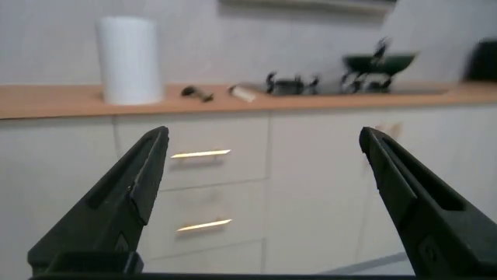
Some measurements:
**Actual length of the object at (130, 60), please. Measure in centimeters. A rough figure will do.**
around 19 cm

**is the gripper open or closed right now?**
it's open, with its two black fingers spread apart.

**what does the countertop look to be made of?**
wood, or something wood-look

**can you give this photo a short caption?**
a robot gripper faces a blurry kitchen counter with pale cabinets below it.

